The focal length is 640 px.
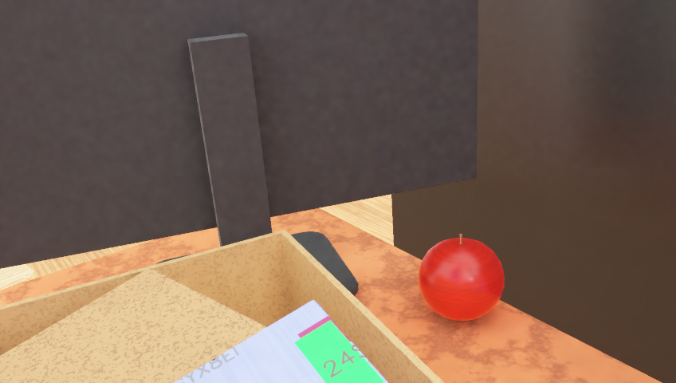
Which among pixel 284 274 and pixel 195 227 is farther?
pixel 195 227

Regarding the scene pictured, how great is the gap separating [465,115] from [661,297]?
0.310 m

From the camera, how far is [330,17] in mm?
655

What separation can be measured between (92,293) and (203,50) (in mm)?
243

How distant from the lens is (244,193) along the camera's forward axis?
66.4 cm

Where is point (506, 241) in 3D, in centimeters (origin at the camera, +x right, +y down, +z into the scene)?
(24.3, 7.2, 92.0)

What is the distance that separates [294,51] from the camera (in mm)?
656

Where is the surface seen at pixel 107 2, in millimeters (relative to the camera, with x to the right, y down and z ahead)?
(-212, -173, 588)

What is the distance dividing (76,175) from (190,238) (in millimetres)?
245

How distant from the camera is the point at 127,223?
26.16 inches

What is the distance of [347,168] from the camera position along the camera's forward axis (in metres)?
0.719

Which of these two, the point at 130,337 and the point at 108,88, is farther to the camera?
the point at 108,88

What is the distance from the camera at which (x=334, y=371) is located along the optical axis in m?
0.263

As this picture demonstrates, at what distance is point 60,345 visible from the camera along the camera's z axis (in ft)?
1.405

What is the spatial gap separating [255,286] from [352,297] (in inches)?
5.60

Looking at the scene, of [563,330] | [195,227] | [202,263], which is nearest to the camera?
[202,263]

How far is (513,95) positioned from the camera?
836 mm
